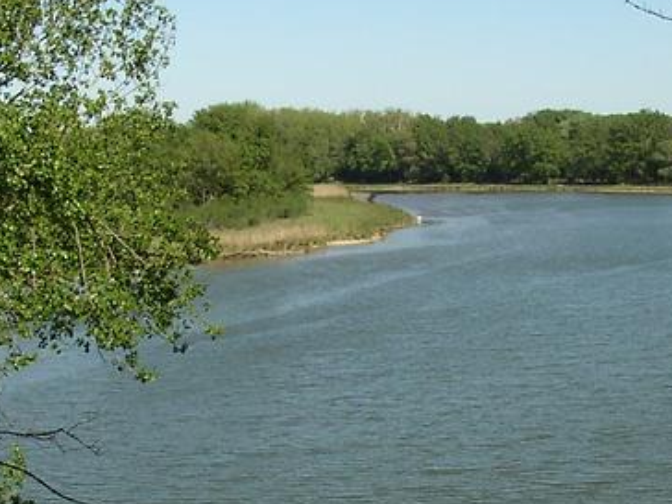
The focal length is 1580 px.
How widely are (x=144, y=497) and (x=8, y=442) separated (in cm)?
188

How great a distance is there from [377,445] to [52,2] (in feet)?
25.4

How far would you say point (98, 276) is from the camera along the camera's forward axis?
35.4 ft

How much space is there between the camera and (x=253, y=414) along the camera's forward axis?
22.8 metres

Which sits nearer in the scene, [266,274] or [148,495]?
[148,495]

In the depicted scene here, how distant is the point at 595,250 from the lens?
165 ft

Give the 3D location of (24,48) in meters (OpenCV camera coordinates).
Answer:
(-2.66, -1.74, 13.55)

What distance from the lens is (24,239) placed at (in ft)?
34.5

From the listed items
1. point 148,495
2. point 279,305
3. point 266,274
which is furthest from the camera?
point 266,274

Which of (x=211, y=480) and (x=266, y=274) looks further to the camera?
(x=266, y=274)

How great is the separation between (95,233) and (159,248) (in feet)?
2.35

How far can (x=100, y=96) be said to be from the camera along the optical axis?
12851mm

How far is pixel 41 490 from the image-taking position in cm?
1837

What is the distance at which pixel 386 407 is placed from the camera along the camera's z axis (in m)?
23.5

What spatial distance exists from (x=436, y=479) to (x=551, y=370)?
7470 millimetres

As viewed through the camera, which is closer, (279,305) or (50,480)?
(50,480)

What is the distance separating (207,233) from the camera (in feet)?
41.5

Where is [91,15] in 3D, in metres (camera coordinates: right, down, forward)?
(-2.57, -2.48, 16.63)

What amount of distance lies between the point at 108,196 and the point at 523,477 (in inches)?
358

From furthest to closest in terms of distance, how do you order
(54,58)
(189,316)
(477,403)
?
1. (477,403)
2. (54,58)
3. (189,316)

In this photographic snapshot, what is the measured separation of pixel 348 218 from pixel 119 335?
52.7 m

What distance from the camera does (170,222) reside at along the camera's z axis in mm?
11681

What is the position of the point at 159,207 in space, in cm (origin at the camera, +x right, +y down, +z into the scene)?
(-134, -34, 1202)
